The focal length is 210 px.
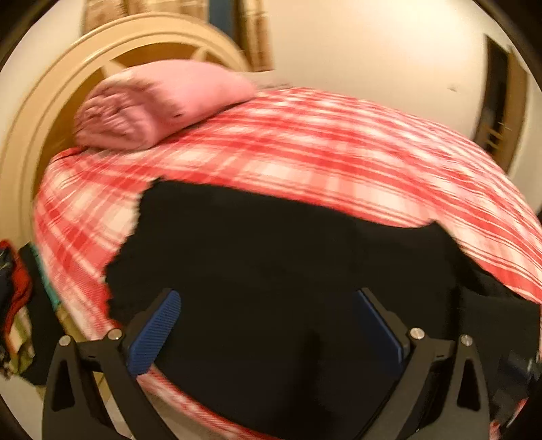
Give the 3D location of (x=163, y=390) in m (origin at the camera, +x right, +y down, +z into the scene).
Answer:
(-0.079, 0.125, 0.112)

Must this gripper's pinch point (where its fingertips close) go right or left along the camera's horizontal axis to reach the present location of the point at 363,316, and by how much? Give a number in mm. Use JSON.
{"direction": "right", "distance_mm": 51}

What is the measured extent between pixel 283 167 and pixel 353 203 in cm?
12.4

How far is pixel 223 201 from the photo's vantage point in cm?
19.6

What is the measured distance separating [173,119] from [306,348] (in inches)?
18.28

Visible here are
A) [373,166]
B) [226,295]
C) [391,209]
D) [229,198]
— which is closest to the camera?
[226,295]

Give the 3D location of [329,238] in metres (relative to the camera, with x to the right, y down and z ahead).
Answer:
(0.056, 0.007, 0.176)

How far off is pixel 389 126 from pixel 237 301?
2.507 feet

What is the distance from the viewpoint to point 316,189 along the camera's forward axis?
0.27 m

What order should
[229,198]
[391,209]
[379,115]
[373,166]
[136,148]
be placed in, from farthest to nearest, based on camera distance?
[379,115] → [136,148] → [373,166] → [391,209] → [229,198]

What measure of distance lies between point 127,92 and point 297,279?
0.53m

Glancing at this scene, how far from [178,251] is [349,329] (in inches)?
6.09

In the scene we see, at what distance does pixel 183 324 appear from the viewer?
13.7 cm

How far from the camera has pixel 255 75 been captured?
94.4 cm

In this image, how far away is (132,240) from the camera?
0.18 metres

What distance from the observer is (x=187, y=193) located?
0.645ft

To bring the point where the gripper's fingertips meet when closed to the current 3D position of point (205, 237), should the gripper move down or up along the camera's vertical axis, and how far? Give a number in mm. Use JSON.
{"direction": "up", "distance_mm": 29}

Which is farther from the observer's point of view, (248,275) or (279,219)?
(279,219)

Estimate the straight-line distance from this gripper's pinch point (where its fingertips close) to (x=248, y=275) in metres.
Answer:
0.03

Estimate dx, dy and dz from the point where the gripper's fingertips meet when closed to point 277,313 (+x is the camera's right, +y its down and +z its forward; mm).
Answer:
(9, 26, 13)

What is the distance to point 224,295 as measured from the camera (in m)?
0.15

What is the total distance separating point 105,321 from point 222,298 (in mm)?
137

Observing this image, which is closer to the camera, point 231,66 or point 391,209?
point 391,209

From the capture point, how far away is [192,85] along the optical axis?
389 mm

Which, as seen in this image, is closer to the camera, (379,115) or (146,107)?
(146,107)

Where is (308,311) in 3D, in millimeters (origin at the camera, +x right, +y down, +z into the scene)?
(32, 60, 143)

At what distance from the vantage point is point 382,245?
0.17 metres
